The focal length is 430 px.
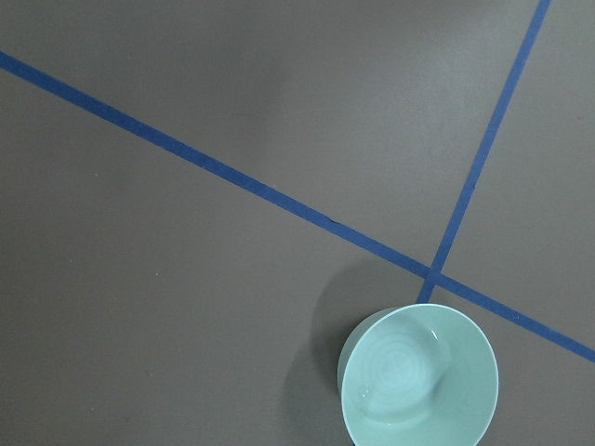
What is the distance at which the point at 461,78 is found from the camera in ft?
1.156

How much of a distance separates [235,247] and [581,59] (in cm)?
34.1

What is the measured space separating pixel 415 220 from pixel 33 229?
277 millimetres

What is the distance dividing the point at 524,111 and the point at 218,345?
314mm

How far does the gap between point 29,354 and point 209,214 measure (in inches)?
6.02

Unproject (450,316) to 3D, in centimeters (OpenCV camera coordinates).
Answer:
(10.9, 6.6, 30.9)

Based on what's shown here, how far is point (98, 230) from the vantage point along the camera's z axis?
29.9 centimetres

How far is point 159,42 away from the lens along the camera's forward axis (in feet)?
1.006

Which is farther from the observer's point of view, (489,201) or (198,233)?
(489,201)

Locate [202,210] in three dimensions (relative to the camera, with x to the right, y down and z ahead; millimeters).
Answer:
(-69, -10, 312)

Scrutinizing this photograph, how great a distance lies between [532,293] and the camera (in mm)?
365

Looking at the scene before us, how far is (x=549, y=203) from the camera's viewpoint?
36.9cm

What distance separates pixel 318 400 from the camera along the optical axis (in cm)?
32.9

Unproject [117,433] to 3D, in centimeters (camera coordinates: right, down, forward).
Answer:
(-12.6, 14.6, 30.1)

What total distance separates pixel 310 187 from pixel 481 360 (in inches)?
7.05

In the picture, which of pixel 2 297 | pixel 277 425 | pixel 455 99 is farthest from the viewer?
pixel 455 99

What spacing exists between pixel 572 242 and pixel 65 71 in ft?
1.386

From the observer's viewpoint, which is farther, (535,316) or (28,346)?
(535,316)

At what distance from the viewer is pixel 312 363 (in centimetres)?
32.8

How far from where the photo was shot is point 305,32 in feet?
1.073

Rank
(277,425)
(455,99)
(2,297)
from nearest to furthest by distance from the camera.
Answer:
(2,297) → (277,425) → (455,99)

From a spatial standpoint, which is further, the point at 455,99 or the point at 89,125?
the point at 455,99

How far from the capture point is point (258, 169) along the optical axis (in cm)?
32.0
